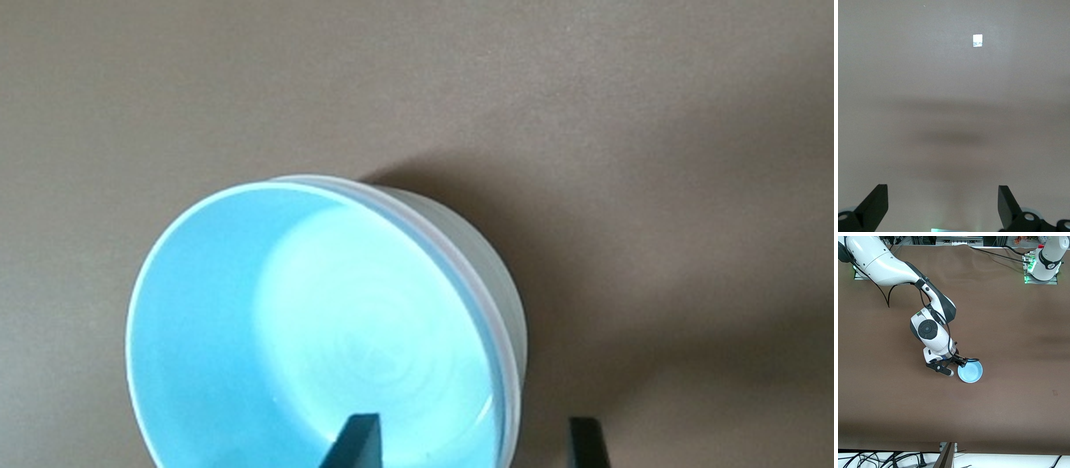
[request] What's the distance from the claw tips to the blue bowl @ (x=307, y=345), in m? Answer in a sentence.
[reply] Measured at the fingertips, my distance to the blue bowl @ (x=307, y=345) is 0.101 m.
